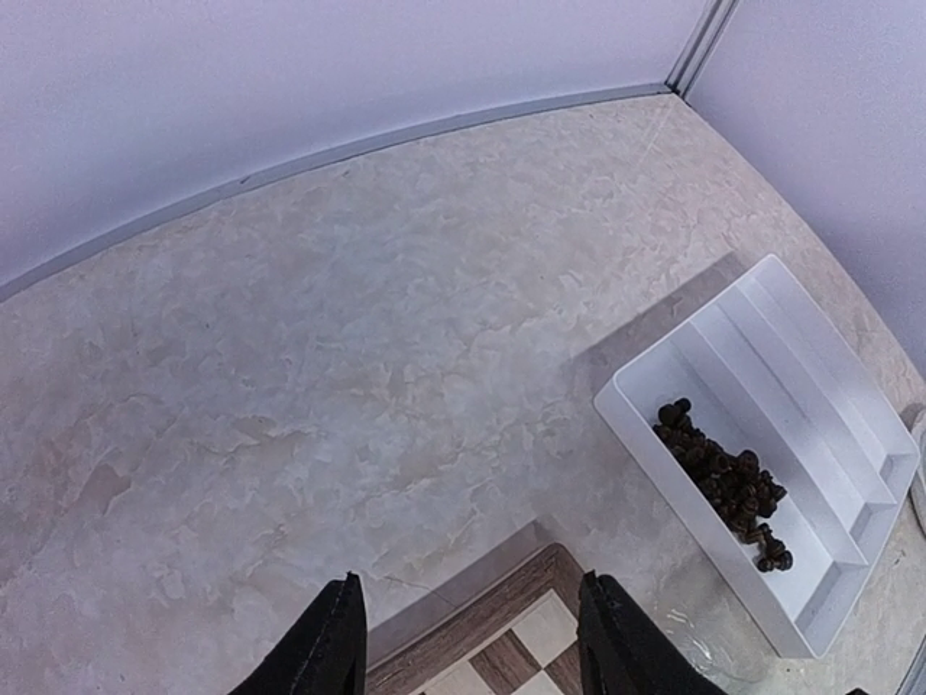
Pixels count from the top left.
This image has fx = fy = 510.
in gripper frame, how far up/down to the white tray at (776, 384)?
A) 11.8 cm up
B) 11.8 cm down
B) 11.8 cm down
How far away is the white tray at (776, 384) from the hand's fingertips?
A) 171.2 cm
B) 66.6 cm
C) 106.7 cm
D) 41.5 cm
D) 41.5 cm
